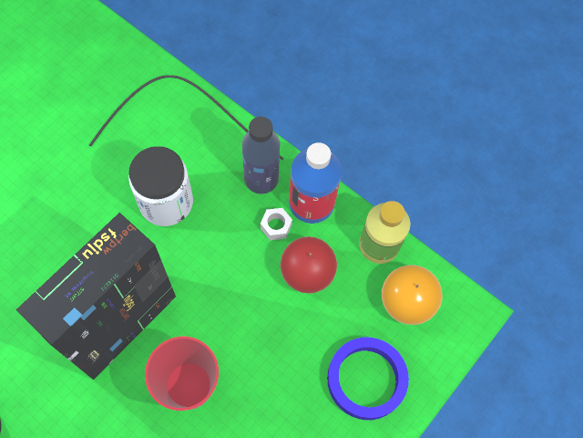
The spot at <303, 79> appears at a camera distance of 1922 mm.
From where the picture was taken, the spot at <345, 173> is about 1828 mm away.
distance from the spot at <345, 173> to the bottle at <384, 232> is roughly 879 mm
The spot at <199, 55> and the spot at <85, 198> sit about 962 mm from each other.
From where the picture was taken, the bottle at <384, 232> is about 958 mm away.
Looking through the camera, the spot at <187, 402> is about 960 mm away.
